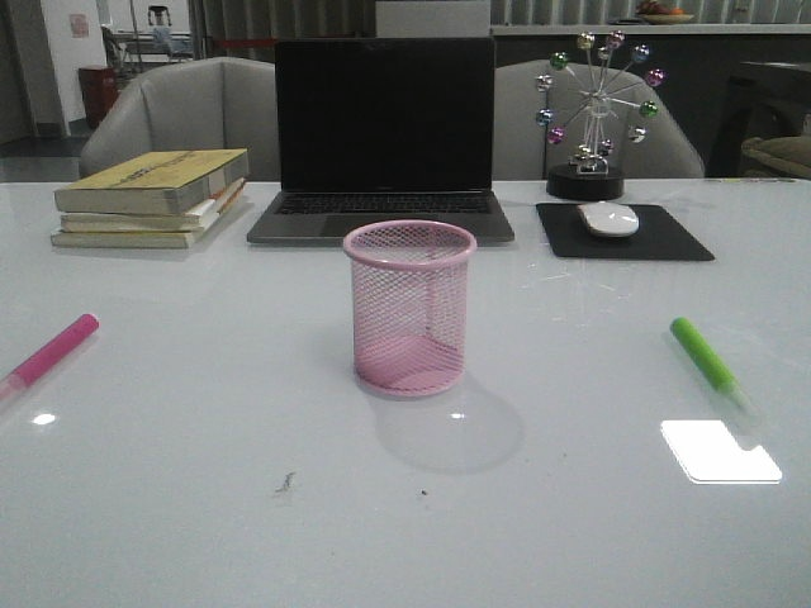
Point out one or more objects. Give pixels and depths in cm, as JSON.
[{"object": "green highlighter pen", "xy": [719, 373], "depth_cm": 41.5}, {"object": "pink highlighter pen", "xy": [89, 323], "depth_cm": 49.7}, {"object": "pink mesh pen holder", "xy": [411, 278], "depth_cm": 38.5}, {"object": "dark grey laptop", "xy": [371, 129], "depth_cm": 86.9}, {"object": "top yellow book", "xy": [165, 185], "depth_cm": 69.6}, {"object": "white computer mouse", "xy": [602, 219], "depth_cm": 70.5}]
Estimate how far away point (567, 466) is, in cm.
36.0
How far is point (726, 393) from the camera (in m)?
0.402
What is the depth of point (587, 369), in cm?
45.7
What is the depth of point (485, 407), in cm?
41.5
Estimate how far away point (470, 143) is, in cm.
87.1
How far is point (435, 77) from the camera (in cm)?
85.3
